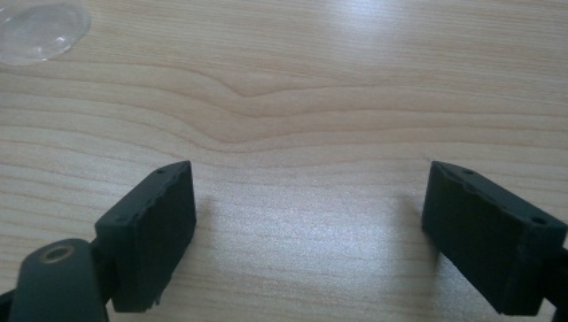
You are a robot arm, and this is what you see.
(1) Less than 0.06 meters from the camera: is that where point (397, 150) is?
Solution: No.
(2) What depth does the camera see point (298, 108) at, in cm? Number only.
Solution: 12.8
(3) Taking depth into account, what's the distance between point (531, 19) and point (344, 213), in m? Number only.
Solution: 0.155
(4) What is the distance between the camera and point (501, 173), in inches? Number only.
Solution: 4.5
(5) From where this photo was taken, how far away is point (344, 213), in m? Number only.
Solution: 0.105
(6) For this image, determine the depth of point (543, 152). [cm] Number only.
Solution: 11.8
